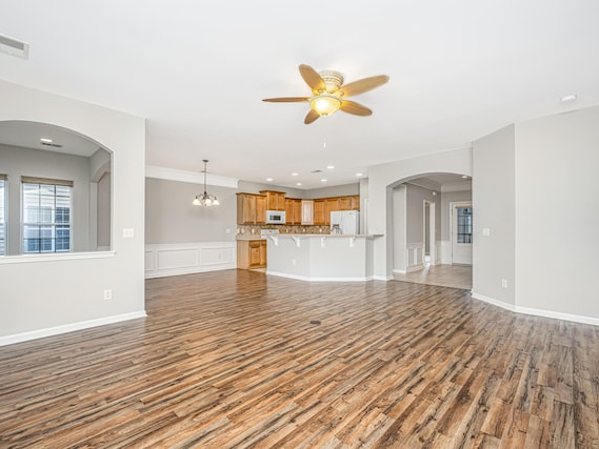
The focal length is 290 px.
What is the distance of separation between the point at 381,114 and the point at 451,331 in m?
2.84

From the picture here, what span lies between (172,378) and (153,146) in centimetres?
441

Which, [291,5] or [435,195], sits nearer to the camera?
[291,5]

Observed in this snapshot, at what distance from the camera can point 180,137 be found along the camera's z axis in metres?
4.88

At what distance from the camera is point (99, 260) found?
3558mm

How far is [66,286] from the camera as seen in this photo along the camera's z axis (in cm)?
332

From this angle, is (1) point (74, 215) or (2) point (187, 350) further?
(1) point (74, 215)

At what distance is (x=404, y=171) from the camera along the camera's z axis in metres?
6.54

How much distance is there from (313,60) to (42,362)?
3.69m

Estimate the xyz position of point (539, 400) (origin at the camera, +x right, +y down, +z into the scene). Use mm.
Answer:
(1715, 1262, 2200)

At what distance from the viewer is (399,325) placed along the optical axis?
375 cm

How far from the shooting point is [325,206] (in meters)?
10.5

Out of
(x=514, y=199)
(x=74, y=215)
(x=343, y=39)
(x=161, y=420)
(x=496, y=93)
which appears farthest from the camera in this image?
(x=74, y=215)

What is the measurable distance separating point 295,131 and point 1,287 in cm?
409

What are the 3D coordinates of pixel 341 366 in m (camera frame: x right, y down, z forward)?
(0.36, 1.26, 2.62)

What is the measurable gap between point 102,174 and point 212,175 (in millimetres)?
3028

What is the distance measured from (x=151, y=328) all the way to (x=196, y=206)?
197 inches

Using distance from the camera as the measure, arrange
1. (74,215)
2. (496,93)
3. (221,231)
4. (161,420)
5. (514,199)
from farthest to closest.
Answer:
1. (221,231)
2. (74,215)
3. (514,199)
4. (496,93)
5. (161,420)

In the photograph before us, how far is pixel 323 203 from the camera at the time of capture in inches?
414

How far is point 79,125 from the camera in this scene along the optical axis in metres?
3.40

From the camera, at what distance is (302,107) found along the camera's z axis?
12.2 feet

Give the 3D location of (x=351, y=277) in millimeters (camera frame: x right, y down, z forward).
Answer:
(1145, 1190, 6708)

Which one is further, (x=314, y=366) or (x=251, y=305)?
(x=251, y=305)
